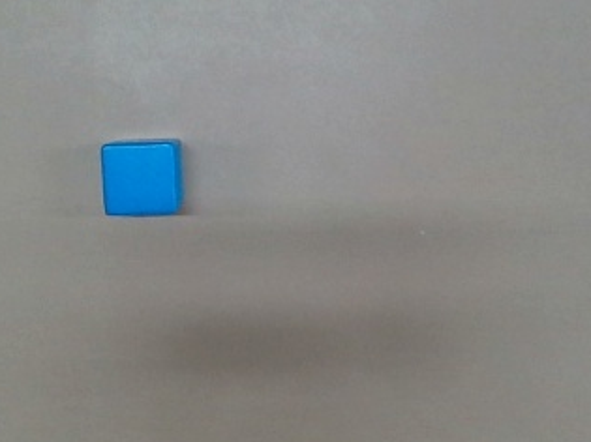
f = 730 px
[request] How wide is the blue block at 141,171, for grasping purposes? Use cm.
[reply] 5.2 centimeters
